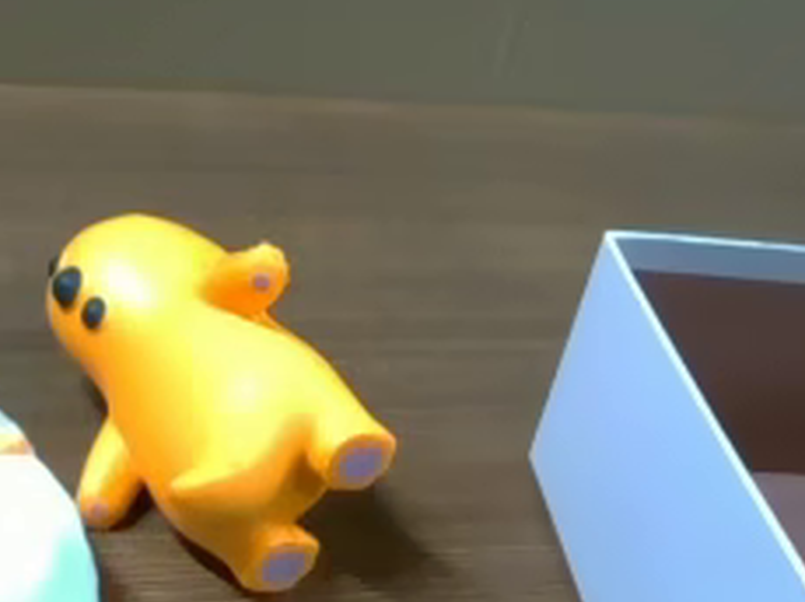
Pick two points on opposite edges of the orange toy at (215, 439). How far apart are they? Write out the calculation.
Actual size ≈ 13.0 cm
Edges: (87, 227), (299, 578)
Size in pixels = √((299 − 87)² + (578 − 227)²) = 410 px
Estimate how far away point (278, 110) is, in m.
0.616
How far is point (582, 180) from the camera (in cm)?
59.0
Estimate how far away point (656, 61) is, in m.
0.657
